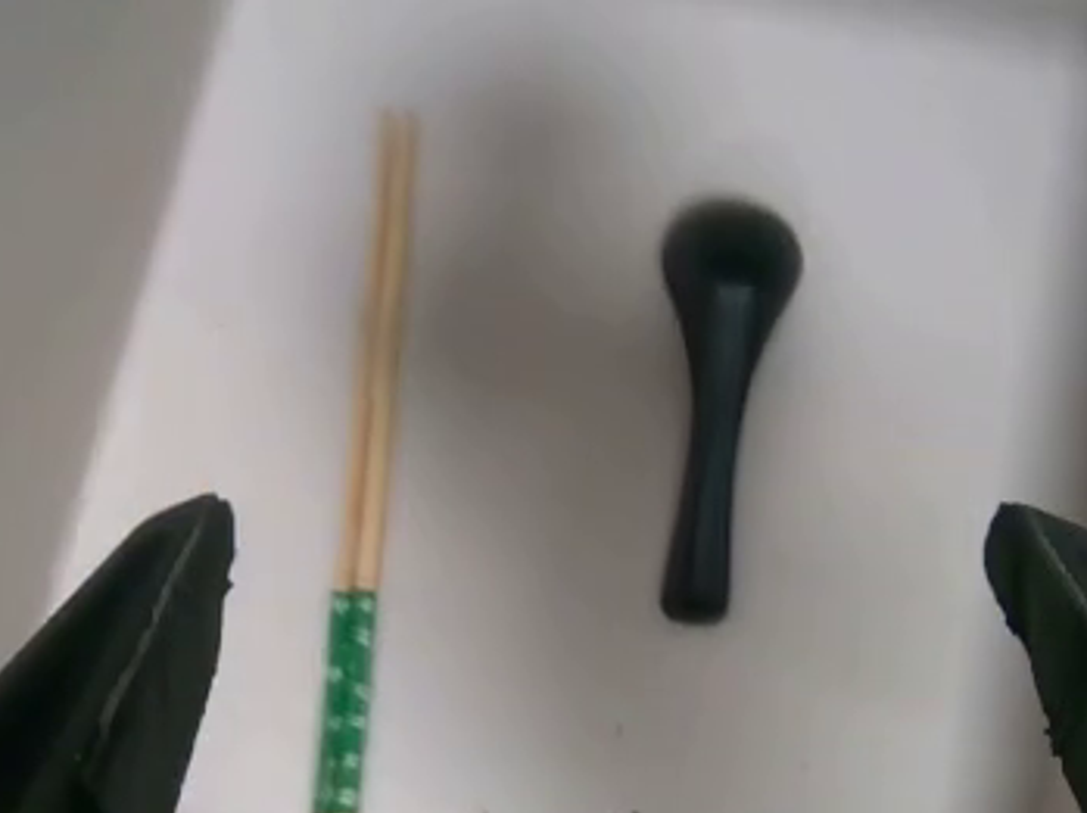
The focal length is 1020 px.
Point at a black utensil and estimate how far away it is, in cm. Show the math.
Position in the image: (727, 244)
Endpoints: (730, 593), (733, 201)
Apparent size = sqrt((733 - 730)^2 + (593 - 201)^2) = 392 px
True size ≈ 13.6 cm
Depth = focal length * true size / apparent size = 1020 * 13.6 / 392 = 35.4 cm
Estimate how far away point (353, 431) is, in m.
0.344
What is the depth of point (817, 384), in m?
0.344
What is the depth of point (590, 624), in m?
0.333
